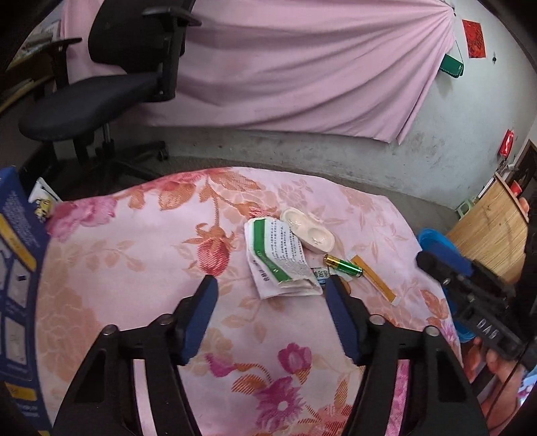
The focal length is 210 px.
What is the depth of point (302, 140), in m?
1.04
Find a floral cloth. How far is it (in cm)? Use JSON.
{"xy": [134, 255], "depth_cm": 12.0}
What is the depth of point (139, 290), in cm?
10.5
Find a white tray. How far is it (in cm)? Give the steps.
Pixel: (310, 235)
Endpoints: (284, 209), (330, 251)
Apparent size = sqrt((330 - 284)**2 + (251 - 209)**2) = 62 px
True size ~ 5.8 cm
Depth = focal length * true size / apparent size = 210 * 5.8 / 62 = 19.6 cm
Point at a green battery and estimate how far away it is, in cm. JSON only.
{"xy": [343, 266], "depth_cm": 18.3}
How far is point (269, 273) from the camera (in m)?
0.14
